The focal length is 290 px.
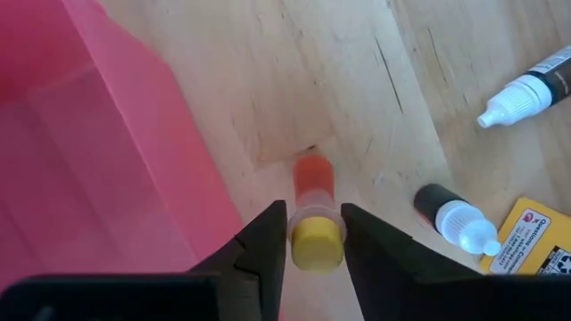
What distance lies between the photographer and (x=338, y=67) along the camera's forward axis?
5.38 inches

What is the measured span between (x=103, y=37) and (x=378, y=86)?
111mm

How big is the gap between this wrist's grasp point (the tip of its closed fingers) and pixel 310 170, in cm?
2.7

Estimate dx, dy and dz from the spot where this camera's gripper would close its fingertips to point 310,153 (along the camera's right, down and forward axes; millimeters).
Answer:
(1, -24, 35)

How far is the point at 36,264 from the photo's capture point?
16.1 centimetres

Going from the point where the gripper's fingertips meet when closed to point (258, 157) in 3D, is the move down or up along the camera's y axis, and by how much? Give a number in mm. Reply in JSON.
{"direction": "up", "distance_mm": 22}

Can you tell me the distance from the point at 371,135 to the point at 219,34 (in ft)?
0.288

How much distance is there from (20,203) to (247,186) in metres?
0.125

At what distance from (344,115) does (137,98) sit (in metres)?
0.090

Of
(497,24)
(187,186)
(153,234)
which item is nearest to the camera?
(187,186)

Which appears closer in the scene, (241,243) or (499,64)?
(241,243)

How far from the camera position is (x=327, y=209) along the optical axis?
9.1 centimetres

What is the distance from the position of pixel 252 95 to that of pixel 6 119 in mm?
126

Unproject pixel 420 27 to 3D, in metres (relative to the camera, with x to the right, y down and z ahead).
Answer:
(0.061, -0.063, 0.132)

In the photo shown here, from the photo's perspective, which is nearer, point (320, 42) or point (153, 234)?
point (320, 42)

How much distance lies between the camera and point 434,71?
0.445 ft

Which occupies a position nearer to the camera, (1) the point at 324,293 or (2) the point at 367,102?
(2) the point at 367,102

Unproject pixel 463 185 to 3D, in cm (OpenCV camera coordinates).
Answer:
(8.9, 1.2, 14.6)

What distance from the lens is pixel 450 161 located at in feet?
0.471

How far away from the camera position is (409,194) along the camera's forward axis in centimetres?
14.8

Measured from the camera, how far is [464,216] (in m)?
0.114

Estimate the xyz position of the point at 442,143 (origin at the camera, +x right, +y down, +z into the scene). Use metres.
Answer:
(0.076, -0.010, 0.142)

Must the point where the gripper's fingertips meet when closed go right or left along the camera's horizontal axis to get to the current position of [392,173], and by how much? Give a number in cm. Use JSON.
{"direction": "right", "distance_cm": 4.2}

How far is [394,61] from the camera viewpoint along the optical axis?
0.444ft

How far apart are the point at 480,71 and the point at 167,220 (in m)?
0.173

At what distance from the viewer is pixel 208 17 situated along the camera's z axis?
134 mm

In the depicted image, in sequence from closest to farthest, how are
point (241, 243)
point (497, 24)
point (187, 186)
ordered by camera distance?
point (241, 243) → point (187, 186) → point (497, 24)
